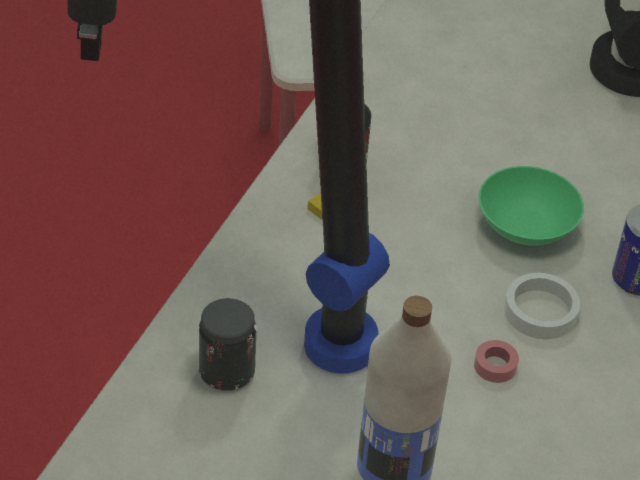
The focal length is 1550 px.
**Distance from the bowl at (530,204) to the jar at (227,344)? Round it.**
roughly 2 feet

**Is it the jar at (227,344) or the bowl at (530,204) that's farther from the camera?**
the bowl

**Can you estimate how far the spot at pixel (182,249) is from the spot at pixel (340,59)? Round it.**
roughly 5 feet

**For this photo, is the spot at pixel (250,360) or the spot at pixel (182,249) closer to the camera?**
the spot at pixel (250,360)

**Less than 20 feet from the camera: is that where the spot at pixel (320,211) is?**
yes

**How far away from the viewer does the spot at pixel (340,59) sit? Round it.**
roughly 5 feet

